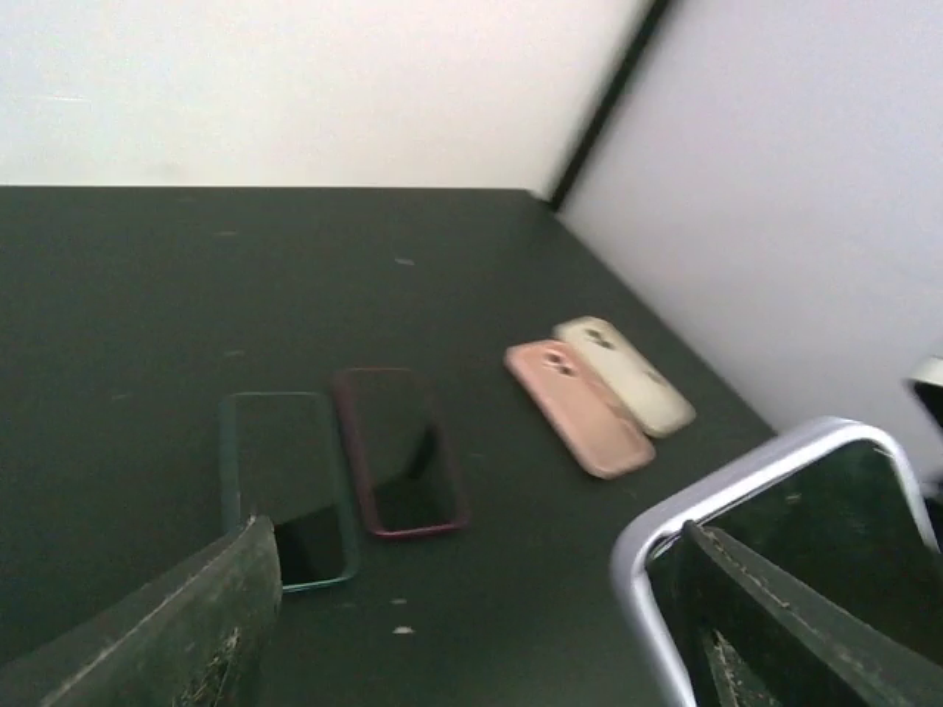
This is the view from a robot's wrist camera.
With respect to the black phone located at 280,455, the fingertips show up on the right side of the frame.
Best lateral move for the gripper to clear the pink phone case located at 345,396: right.
